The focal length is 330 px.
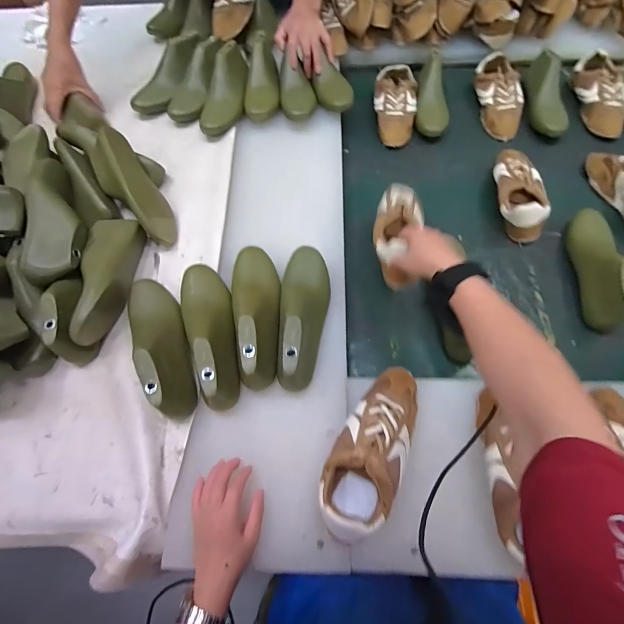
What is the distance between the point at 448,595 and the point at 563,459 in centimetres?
31.0

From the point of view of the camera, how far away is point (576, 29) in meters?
0.880

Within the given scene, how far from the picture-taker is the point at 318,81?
0.767 m

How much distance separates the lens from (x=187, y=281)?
1.811ft

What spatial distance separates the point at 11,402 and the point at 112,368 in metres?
0.154

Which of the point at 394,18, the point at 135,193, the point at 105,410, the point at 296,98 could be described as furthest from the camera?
the point at 394,18

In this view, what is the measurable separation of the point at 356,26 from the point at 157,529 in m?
1.109

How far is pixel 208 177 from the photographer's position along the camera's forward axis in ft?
2.279

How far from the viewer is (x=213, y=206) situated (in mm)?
658

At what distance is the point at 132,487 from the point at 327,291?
39.9 centimetres

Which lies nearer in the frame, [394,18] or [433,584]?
[433,584]

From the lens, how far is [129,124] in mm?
785

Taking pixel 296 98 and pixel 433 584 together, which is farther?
pixel 296 98

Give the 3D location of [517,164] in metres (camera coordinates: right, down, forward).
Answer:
(0.419, -0.302, 0.677)

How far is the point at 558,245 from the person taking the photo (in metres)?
0.640

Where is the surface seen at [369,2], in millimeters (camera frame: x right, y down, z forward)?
(139, -743, 796)

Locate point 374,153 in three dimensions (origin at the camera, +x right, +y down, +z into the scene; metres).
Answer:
(0.146, -0.373, 0.780)

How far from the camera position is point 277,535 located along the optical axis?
446mm

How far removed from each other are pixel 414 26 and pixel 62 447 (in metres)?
1.129

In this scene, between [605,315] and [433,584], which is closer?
[433,584]

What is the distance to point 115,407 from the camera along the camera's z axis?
1.663 ft

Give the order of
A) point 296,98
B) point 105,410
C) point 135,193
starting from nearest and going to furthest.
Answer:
1. point 105,410
2. point 135,193
3. point 296,98

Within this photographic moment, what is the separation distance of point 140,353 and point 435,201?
2.062 feet
